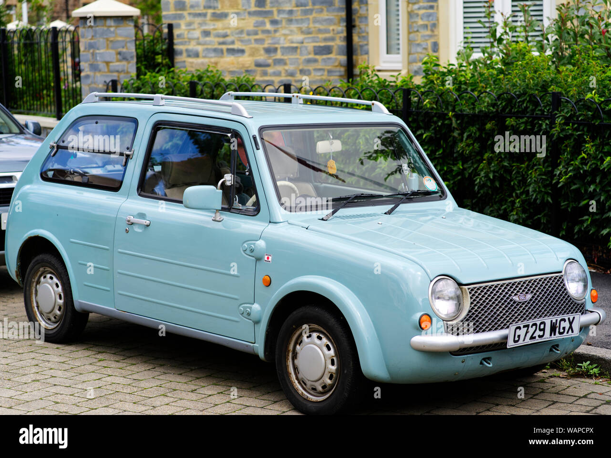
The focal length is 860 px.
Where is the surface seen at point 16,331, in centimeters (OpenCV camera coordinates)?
(-244, 86, 724)

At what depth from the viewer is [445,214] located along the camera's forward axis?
593 centimetres

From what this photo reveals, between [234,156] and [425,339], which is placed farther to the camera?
[234,156]

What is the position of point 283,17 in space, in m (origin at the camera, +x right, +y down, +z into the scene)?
(-0.46, -4.32, 17.53)

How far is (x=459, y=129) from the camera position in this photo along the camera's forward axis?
30.7 ft

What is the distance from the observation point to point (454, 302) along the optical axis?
15.7 feet

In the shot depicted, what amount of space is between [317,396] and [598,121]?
458cm

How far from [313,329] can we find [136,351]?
2.17 meters

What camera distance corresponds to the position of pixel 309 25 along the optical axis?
17359mm

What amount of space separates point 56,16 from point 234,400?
107ft

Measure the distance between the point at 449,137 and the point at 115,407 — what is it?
213 inches

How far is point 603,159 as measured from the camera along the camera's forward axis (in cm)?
814

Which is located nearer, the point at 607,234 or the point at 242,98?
the point at 607,234

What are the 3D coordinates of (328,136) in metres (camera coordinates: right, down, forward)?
(0.16, -0.64, 5.95)

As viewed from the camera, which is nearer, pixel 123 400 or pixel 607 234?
pixel 123 400

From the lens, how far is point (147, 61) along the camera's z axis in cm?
1730

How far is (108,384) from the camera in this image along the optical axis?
5880 mm

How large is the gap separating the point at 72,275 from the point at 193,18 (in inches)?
490

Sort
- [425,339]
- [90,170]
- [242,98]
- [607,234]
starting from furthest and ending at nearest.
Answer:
[242,98], [607,234], [90,170], [425,339]

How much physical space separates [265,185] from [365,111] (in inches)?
54.1

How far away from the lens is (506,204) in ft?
29.7

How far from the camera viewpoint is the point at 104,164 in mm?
6501

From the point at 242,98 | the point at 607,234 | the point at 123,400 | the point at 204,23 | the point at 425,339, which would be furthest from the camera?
the point at 204,23
